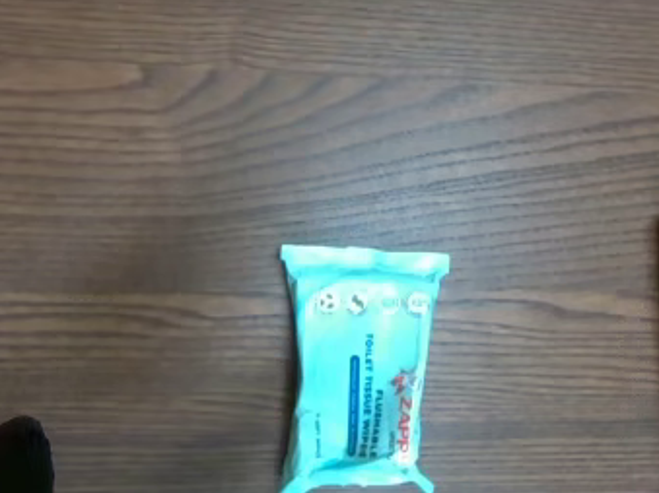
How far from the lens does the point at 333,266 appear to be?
0.326m

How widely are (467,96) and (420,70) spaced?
3.0cm

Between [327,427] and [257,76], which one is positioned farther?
[257,76]

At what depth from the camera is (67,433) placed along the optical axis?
32.8 cm

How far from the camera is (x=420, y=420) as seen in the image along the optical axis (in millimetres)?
313

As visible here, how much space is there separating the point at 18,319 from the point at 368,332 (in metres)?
0.177

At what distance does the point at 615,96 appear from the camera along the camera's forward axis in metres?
0.364

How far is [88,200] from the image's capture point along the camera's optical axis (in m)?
0.336

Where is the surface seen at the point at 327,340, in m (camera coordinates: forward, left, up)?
(0.318, 0.001, -0.047)

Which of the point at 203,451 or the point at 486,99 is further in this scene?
the point at 486,99

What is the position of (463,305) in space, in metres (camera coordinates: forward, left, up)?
(0.348, -0.075, -0.033)

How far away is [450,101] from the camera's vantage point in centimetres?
35.5

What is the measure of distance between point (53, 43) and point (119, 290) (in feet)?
0.445

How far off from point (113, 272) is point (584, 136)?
273mm

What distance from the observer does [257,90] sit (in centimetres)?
34.7

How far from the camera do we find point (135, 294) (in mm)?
335

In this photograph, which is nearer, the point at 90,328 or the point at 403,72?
the point at 90,328

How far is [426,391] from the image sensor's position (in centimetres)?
34.3

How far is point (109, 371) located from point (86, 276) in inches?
1.98

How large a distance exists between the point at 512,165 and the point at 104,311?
0.772 ft

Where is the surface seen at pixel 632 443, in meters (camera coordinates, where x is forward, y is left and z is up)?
(0.351, -0.173, -0.113)
